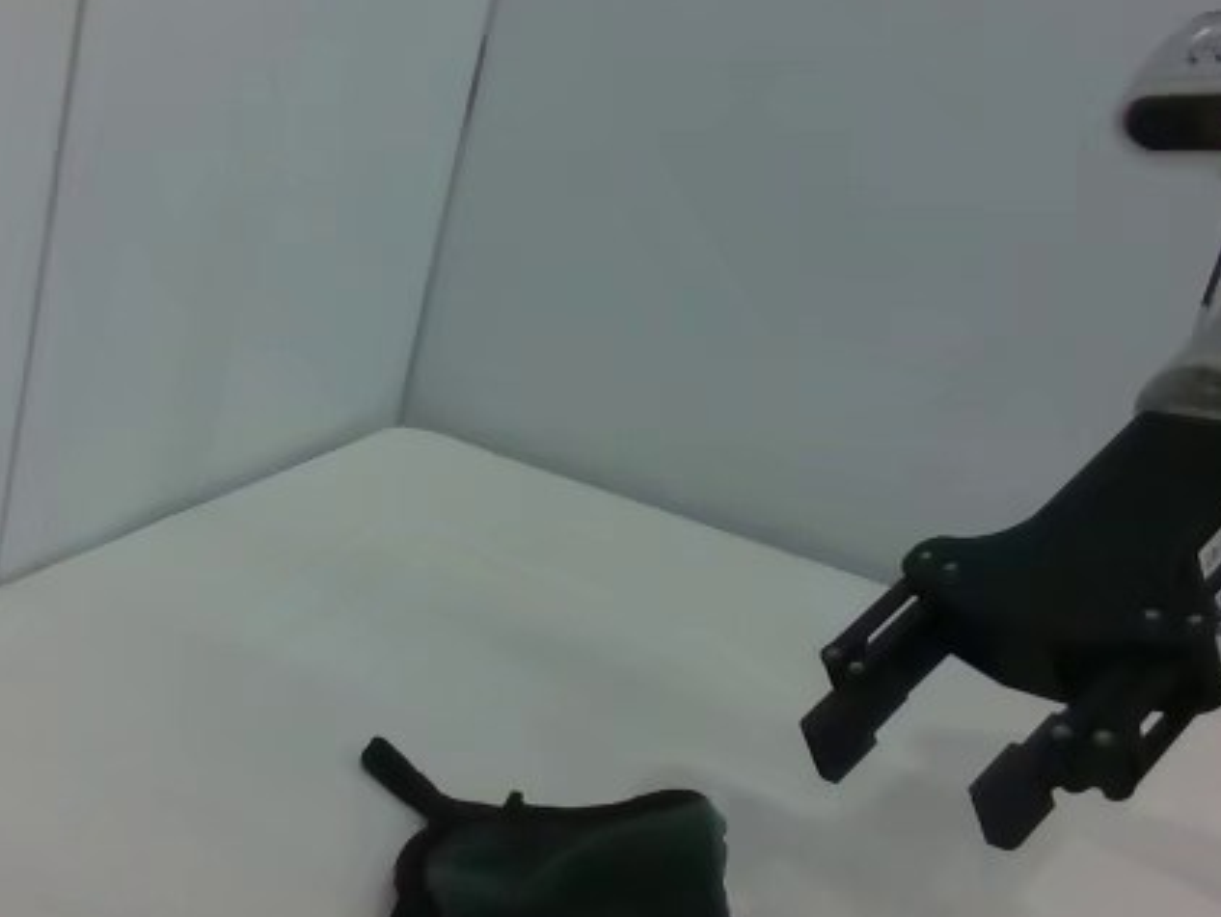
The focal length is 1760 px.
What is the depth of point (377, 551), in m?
0.829
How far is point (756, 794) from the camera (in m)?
0.678
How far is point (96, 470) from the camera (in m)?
0.742
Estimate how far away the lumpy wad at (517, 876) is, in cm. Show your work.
Real size ≈ 10.2 cm
Edge pixels: (394, 873), (724, 882)
Size in pixels = √((724 − 394)² + (882 − 873)²) = 330 px
Distance from the camera = focal length × real size ÷ size in pixels = 1760 × 10.2 ÷ 330 = 54.4 cm
